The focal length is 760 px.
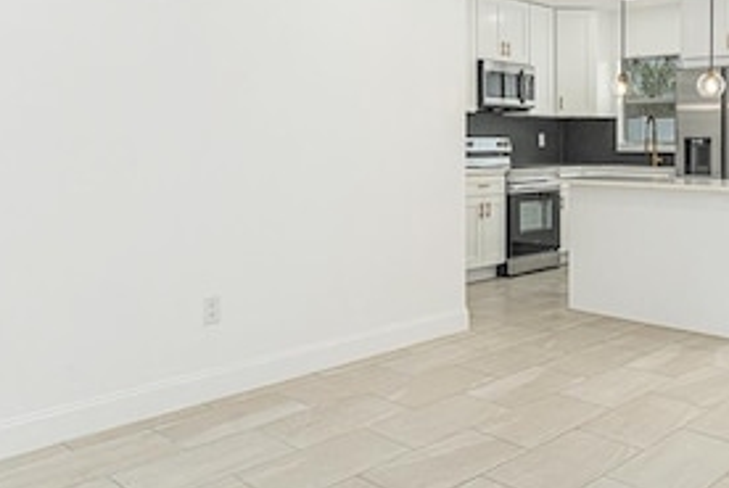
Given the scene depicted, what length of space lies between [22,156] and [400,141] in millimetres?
2137

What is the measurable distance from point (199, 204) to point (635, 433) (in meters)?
2.23

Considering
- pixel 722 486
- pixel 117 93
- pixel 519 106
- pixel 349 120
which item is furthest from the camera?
pixel 519 106

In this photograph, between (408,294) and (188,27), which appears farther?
(408,294)

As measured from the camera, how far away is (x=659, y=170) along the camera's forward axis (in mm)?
7472

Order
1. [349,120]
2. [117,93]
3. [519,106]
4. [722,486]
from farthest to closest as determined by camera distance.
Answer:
[519,106] > [349,120] > [117,93] > [722,486]

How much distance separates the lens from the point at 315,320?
4272 millimetres

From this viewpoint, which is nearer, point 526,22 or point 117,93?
point 117,93

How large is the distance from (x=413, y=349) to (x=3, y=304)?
7.60 feet

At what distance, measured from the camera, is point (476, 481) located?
116 inches

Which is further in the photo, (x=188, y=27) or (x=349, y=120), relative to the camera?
(x=349, y=120)

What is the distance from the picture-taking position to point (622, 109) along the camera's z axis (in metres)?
7.56

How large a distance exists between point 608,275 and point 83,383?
3.53 meters

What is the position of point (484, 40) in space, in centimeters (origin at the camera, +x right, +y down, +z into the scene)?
(110, -185, 665)

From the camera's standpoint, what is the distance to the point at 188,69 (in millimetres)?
3582

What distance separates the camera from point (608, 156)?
795 centimetres

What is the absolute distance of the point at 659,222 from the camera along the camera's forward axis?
504cm

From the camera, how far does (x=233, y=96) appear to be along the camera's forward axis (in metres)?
3.76

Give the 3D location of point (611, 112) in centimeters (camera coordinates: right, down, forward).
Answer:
(260, -140, 771)

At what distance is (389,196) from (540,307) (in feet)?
6.06

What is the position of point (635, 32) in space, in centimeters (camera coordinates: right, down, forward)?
(284, -222, 757)

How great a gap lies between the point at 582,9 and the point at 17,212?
6.09m

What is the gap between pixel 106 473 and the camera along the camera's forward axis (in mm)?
3123
